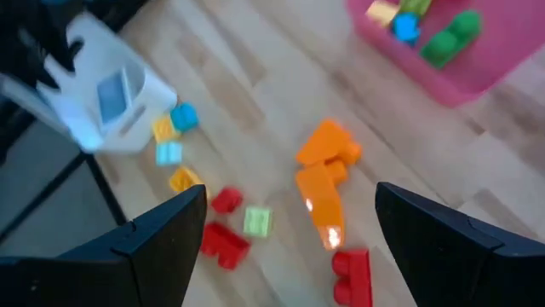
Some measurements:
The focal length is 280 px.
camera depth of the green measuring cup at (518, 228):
No green measuring cup visible
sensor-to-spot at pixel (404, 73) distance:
13.4 in
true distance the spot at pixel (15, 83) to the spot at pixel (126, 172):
9.3 in
